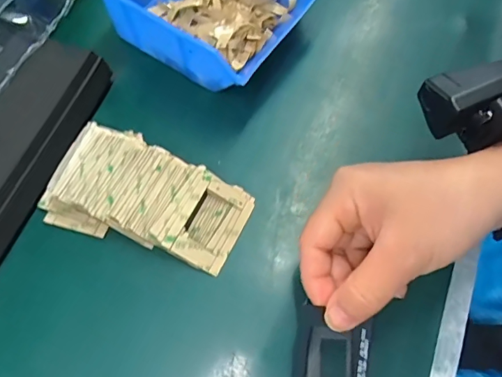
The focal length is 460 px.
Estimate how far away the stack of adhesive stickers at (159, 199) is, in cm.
29.2
